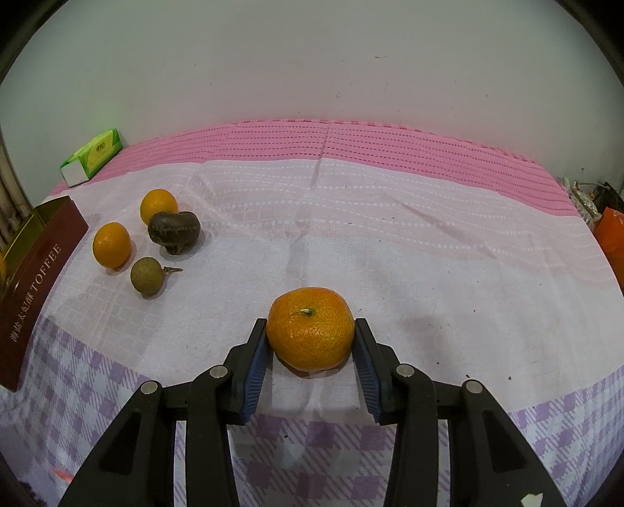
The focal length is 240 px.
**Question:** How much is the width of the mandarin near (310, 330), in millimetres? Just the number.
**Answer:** 40

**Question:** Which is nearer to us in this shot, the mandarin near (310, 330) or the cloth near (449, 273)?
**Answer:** mandarin

